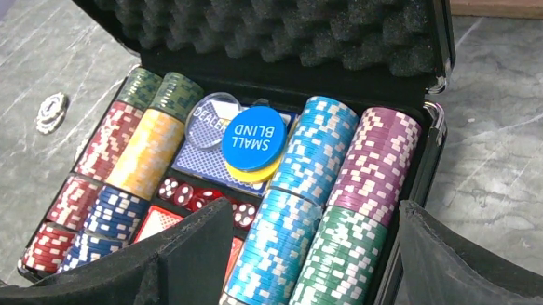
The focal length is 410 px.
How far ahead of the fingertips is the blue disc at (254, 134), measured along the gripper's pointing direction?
115 mm

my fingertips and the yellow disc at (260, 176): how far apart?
135 mm

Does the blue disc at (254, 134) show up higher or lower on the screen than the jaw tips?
Higher

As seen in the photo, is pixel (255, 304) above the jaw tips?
No

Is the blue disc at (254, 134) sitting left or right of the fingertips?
Left

